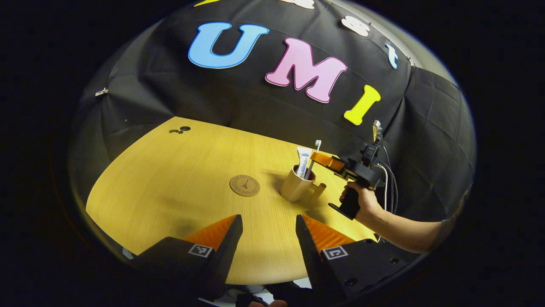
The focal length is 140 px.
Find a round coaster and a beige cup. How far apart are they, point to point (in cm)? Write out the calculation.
Round coaster: pixel (245, 184), depth ≈ 38.6 cm
Beige cup: pixel (296, 184), depth ≈ 37.4 cm
Difference in the image plane ≈ 14.7 cm
Depth difference = 38.6 - 37.4 = 1.2 cm
Distance = sqrt(difference in the image plane^2 + depth difference^2) = sqrt(14.7^2 + 1.2^2) = 14.7 cm
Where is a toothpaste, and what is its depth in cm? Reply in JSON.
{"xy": [303, 152], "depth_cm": 39.7}
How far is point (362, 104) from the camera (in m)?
0.628
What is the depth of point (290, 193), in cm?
38.8
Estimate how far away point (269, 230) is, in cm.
28.1
